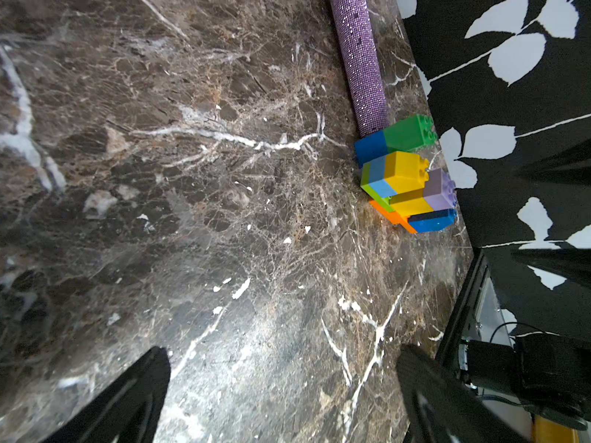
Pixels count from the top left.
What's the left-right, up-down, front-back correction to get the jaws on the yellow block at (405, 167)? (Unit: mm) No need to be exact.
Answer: 134 mm to the right, 12 mm up, 194 mm forward
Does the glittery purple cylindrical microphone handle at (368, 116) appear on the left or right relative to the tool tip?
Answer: right
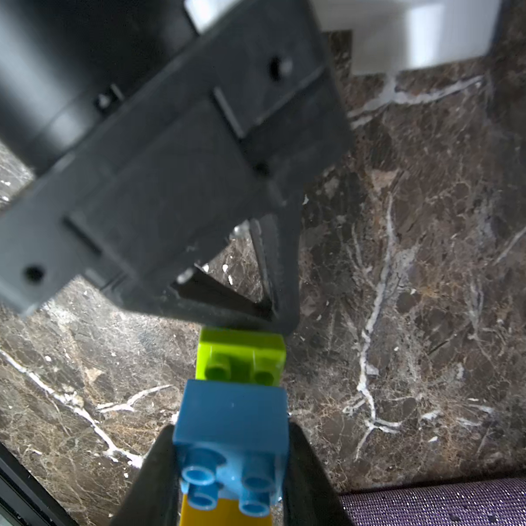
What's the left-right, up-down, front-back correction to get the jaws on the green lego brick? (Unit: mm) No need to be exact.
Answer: 5 mm to the right, 15 mm up, 18 mm forward
